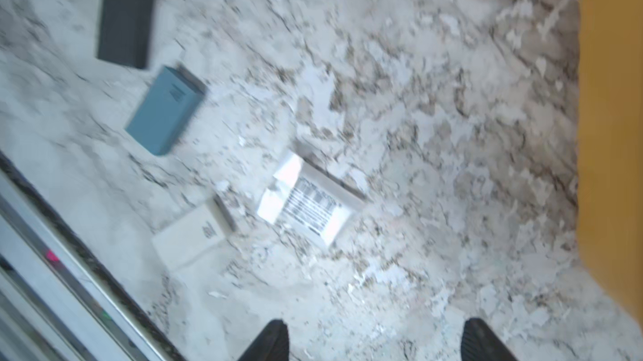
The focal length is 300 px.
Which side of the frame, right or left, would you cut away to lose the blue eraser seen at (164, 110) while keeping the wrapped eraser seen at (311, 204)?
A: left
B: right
A
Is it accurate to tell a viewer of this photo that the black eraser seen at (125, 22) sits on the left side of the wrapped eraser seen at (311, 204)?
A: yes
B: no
A
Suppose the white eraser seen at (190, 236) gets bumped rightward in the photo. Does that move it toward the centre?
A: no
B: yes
B
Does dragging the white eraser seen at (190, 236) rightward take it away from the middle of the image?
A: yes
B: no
B
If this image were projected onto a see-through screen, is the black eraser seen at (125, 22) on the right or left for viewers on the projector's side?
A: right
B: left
B
